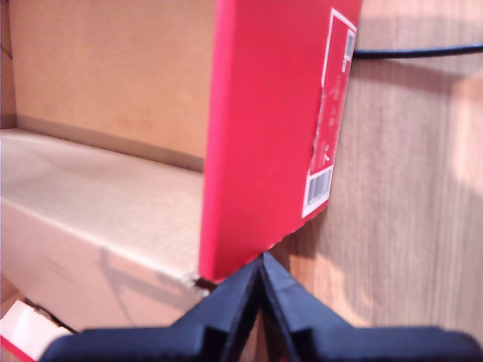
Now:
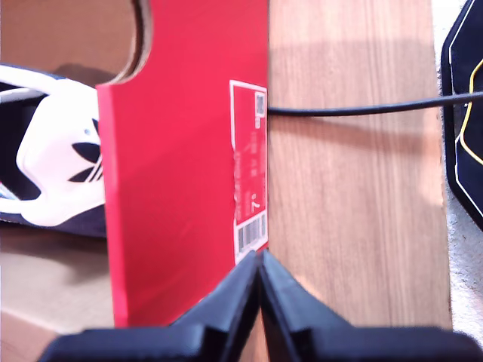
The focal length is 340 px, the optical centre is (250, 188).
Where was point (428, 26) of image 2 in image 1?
out of view
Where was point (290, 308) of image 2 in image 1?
on the gripper
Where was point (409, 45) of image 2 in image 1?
out of view
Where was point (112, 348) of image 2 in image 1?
on the gripper
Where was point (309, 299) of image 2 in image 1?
on the gripper
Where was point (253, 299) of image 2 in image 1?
on the gripper
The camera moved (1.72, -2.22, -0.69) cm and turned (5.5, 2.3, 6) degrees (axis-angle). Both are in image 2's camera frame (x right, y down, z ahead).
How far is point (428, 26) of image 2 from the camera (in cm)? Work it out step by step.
Match in image 1: out of view, so can't triangulate
Depth ≈ 16.1 cm
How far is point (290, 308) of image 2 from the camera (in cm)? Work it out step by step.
Match in image 1: it moves with the camera, so can't triangulate
Depth ≈ 8.7 cm
